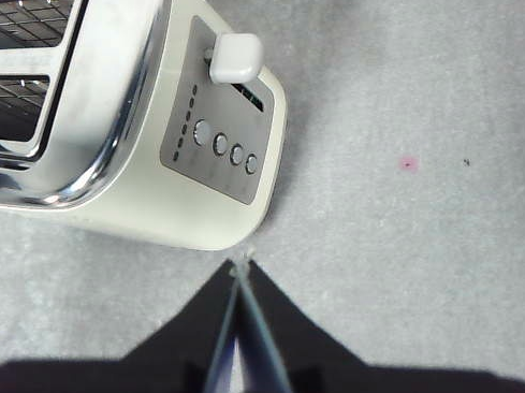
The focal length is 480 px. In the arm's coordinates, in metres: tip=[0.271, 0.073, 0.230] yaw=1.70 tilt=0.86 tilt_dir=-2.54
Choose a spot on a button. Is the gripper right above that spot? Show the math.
Button: pixel (203, 132)
Where the gripper would land: (400, 323)
Error right in the image ≈ -0.073 m
Error up in the image ≈ 0.096 m
Image right, in the arm's axes = (cos(yaw), sin(yaw)) = (cos(1.70), sin(1.70)) = (-0.129, 0.992)
Image up, in the arm's axes = (-sin(yaw), cos(yaw)) = (-0.992, -0.129)
Move = error right * image right + error up * image up = -0.073 * (-0.129, 0.992) + 0.096 * (-0.992, -0.129) = (-0.086, -0.085) m
New position = tip + move = (0.271, 0.073) + (-0.086, -0.085) = (0.185, -0.012) m
Distance to move = sqrt((-0.086)^2 + (-0.085)^2) = 0.121 m
Lined up (within 0.02 m)? 0.121 >= 0.02, so no
